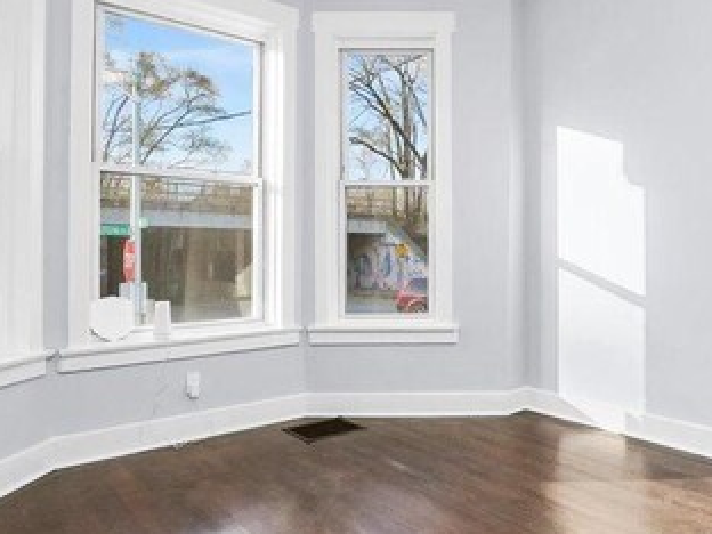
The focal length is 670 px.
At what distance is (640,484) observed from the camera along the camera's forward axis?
285 centimetres

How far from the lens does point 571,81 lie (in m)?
3.89

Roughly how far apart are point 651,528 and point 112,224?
3045mm

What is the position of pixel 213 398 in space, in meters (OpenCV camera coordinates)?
(-0.76, 0.74, 4.08)

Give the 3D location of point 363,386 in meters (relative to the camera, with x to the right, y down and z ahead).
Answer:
(0.08, 0.75, 4.30)

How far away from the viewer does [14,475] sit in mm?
3369

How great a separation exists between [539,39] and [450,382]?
2.26 meters

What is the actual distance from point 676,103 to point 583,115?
65 cm

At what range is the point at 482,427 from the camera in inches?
153

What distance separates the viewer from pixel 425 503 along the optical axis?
2819 millimetres

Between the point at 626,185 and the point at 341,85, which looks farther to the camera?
the point at 341,85

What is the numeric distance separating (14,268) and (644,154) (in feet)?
10.3

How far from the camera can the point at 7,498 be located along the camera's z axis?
325 cm

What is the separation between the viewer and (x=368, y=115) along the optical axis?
4386 mm

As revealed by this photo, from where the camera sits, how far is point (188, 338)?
157 inches

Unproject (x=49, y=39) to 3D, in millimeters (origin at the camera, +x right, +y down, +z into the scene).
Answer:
(-1407, -1090, 3560)

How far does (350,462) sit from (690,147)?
2376 mm

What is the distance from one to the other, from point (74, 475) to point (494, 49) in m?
3.25

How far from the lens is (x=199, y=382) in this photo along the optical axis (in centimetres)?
401

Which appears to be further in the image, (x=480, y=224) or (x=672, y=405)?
(x=480, y=224)

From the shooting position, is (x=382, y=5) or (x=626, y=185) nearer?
(x=626, y=185)
